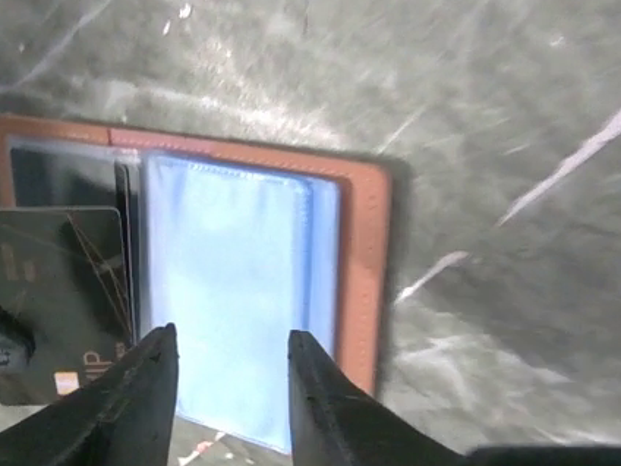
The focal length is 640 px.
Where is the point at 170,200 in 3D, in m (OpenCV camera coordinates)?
(-0.046, -0.011, 0.206)

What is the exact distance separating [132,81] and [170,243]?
0.056m

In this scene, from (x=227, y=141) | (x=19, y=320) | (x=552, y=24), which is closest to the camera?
(x=552, y=24)

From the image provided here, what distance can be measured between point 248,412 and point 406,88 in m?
0.117

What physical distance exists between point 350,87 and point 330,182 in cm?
2.7

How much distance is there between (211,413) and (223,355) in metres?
0.026

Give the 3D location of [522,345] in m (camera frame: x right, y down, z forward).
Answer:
(0.058, 0.031, 0.179)

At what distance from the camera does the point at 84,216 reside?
0.214m

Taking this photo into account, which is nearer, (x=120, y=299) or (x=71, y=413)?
(x=71, y=413)

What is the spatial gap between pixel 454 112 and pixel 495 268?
0.043 m

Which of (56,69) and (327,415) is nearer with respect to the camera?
(327,415)

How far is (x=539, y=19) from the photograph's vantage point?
157 mm

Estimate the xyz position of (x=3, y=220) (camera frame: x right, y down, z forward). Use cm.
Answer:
(-10.5, -0.4, 20.9)

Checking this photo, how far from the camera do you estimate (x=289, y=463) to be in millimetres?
227

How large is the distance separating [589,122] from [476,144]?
0.087 feet

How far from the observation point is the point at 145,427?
100 millimetres

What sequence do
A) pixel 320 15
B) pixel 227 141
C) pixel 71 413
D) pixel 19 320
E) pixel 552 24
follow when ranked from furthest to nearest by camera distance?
1. pixel 19 320
2. pixel 227 141
3. pixel 320 15
4. pixel 552 24
5. pixel 71 413

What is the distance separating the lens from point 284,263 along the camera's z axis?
19.3 cm

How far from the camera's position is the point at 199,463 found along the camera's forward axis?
0.811 ft

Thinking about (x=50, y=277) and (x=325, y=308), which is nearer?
(x=325, y=308)

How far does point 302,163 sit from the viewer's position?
0.629 feet

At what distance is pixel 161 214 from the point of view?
0.210 meters

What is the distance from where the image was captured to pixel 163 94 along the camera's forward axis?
20.7 centimetres
